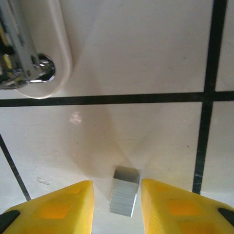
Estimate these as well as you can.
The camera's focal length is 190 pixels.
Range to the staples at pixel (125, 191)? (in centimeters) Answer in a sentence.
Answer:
The camera depth at the staples at pixel (125, 191) is 9.5 centimeters.
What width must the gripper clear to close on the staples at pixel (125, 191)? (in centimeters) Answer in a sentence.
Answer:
For the staples at pixel (125, 191), the width is 1.3 centimeters.
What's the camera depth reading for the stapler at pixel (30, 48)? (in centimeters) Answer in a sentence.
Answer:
The stapler at pixel (30, 48) lies at roughly 5.8 centimeters from the camera.
